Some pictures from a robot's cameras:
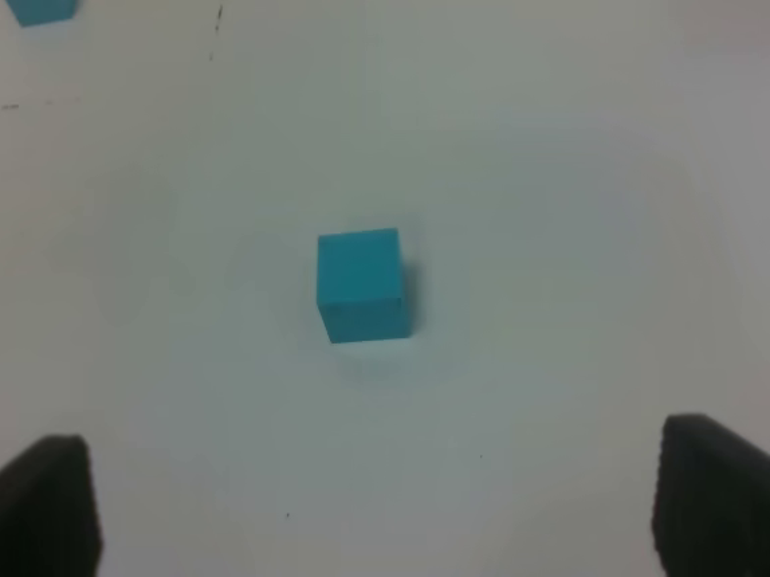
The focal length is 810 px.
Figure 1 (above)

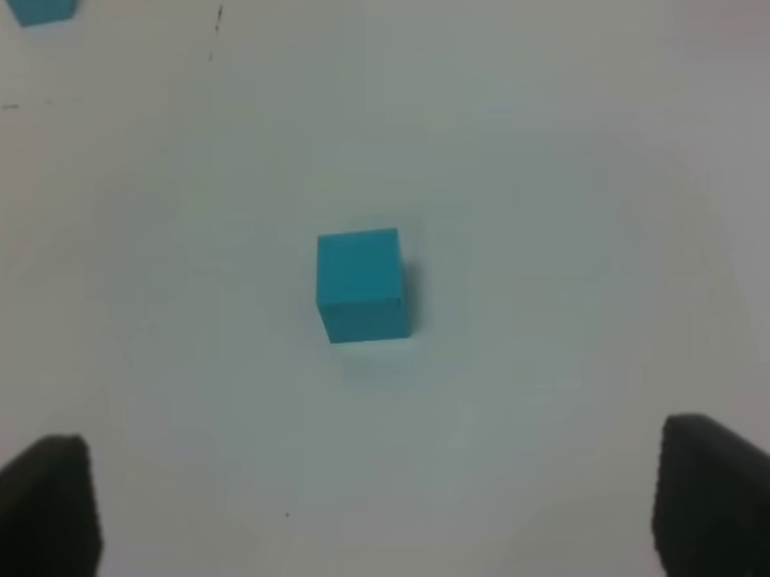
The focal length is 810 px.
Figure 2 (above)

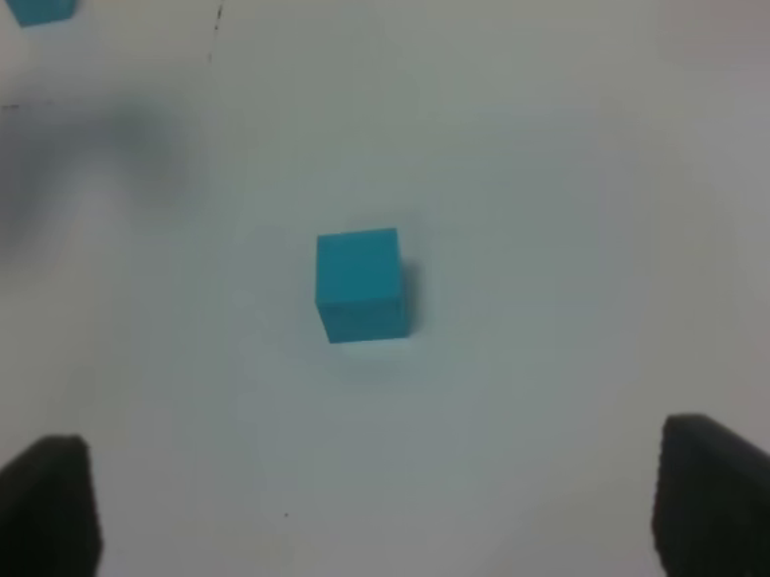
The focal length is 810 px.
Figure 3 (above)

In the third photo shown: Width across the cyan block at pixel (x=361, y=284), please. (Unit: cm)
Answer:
Roughly 4.2 cm
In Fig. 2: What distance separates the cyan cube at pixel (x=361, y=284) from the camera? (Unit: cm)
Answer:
Roughly 38.6 cm
